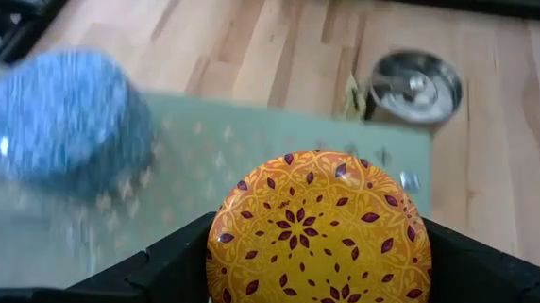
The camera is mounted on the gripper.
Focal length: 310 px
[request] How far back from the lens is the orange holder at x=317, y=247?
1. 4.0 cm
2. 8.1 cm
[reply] 2
